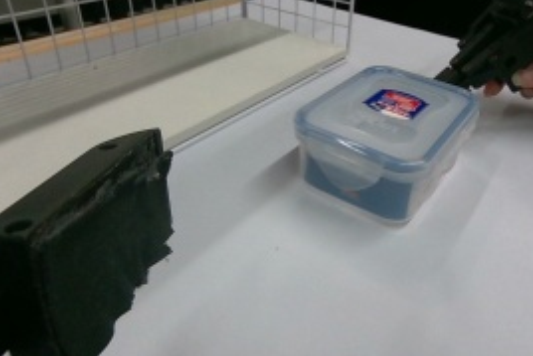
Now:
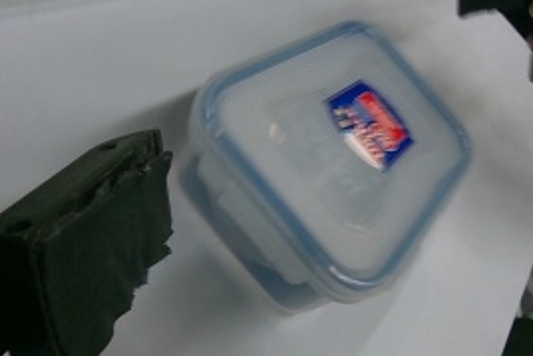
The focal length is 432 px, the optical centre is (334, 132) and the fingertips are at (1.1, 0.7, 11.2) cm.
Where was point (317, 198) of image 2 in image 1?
[373, 137]
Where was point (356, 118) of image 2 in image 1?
[385, 103]
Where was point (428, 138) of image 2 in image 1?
[439, 100]
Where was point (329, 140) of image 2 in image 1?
[371, 115]
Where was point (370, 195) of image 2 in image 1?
[407, 129]
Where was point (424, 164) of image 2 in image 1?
[440, 111]
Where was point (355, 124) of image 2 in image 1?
[385, 105]
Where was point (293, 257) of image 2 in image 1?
[369, 163]
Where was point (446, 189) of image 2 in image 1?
[462, 117]
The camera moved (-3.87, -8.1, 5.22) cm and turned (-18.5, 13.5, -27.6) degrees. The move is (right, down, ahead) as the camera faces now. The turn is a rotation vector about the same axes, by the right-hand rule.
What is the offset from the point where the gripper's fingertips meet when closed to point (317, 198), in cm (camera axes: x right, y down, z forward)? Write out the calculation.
Match in image 1: (373, 137)
Lens distortion: small
With the camera's turn undone = (373, 137) rotated by (18.5, -13.5, 27.6) degrees = (301, -9)
Disparity in y = -9 - 198 = -207 px
Pixels from centre = -9 - 132 = -141 px
Depth = (focal length * move down - pixels from centre * move ahead) / disparity = (432 * (-8.1) - (-141) * 5.22) / (-207) = (-3499.2 - (-736.02)) / (-207) = -2763.18 / (-207) = 13.3 cm
Right of the camera = (x - centre x) * depth / focal length = (317 - 334) * 13.3 / 432 = -0.5 cm
Down from the camera = (y - centre y) * depth / focal length = (198 - 132) * 13.3 / 432 = 2.0 cm
Offset = (right, down, depth) - fingertips = (-0.5, 2.0, 13.3) - (1.1, 0.7, 11.2) = (-1.6, 1.3, 2.1) cm
Would closing now pinch that exact spot? no
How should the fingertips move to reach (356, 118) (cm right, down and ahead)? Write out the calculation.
Match in image 1: (385, 103)
Lens distortion: small
With the camera's turn undone = (385, 103) rotated by (18.5, -13.5, 27.6) degrees = (329, -35)
Disparity in y = -35 - 118 = -153 px
Pixels from centre = -35 - 132 = -167 px
Depth = (focal length * move down - pixels from centre * move ahead) / disparity = (432 * (-8.1) - (-167) * 5.22) / (-153) = (-3499.2 - (-871.74)) / (-153) = -2627.46 / (-153) = 17.2 cm
Right of the camera = (x - centre x) * depth / focal length = (356 - 334) * 17.2 / 432 = 0.9 cm
Down from the camera = (y - centre y) * depth / focal length = (118 - 132) * 17.2 / 432 = -0.6 cm
Offset = (right, down, depth) - fingertips = (0.9, -0.6, 17.2) - (1.1, 0.7, 11.2) = (-0.2, -1.3, 6.0) cm
Would closing now pinch that exact spot? no
